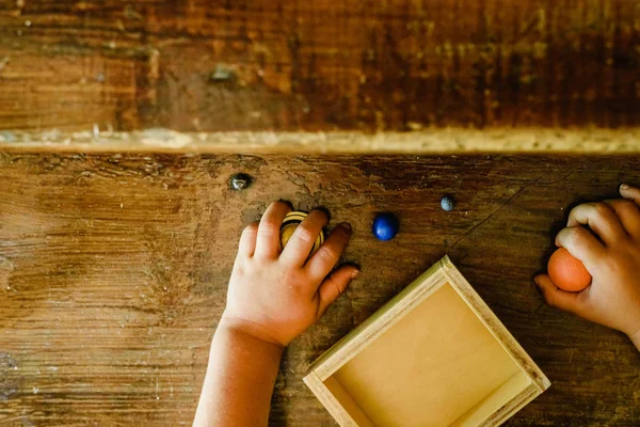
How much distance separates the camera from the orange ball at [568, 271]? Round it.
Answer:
0.51 metres
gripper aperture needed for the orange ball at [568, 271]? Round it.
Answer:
0.03 metres
